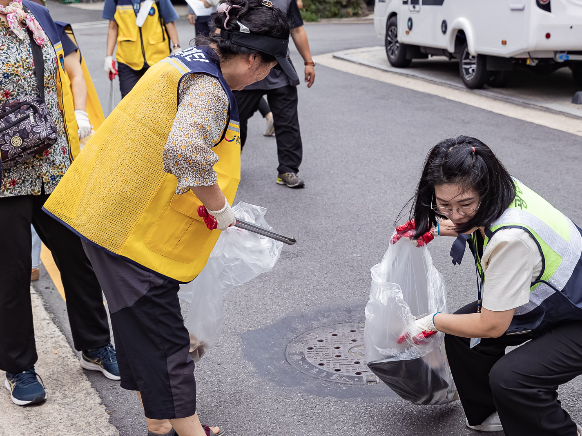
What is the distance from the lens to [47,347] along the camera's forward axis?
175 inches

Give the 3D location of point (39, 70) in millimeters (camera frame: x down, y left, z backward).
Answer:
(-573, 970, -3632)

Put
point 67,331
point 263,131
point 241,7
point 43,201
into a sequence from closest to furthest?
point 241,7 → point 43,201 → point 67,331 → point 263,131

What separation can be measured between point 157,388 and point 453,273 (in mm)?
2463

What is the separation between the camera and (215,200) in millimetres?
2851

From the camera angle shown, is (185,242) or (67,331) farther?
(67,331)

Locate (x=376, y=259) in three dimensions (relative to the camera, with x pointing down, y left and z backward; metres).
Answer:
(0.25, -0.51, -5.39)

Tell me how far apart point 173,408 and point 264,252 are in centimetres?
70

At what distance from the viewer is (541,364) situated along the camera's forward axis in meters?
3.01

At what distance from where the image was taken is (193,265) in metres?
3.11

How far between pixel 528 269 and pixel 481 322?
0.78 feet

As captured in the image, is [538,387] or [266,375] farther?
[266,375]

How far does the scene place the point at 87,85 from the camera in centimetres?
471

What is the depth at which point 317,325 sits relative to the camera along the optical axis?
4.51 metres

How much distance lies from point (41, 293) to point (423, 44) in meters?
8.41

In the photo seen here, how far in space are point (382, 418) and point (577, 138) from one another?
18.2ft

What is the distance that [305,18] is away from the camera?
77.3ft

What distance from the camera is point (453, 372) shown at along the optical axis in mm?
3388

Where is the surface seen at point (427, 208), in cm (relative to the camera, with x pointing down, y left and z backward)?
(-3, -47, -307)

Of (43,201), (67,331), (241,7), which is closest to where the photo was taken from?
(241,7)

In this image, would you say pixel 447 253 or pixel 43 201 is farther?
pixel 447 253

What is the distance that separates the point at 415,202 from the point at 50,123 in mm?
1489

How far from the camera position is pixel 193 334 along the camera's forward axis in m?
3.54
